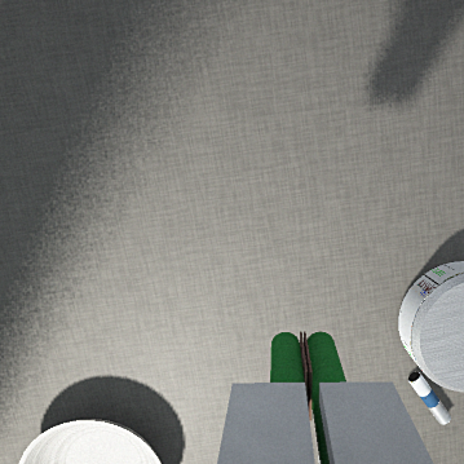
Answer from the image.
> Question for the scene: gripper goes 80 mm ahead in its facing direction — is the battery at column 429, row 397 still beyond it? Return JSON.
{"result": true}
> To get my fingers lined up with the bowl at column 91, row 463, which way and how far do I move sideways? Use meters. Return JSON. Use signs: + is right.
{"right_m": -0.15}
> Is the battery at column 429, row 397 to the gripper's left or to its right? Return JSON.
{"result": "right"}
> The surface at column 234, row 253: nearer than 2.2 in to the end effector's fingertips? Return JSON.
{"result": false}
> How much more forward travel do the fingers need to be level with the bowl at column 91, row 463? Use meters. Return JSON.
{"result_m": 0.11}
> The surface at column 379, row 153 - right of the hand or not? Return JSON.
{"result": true}
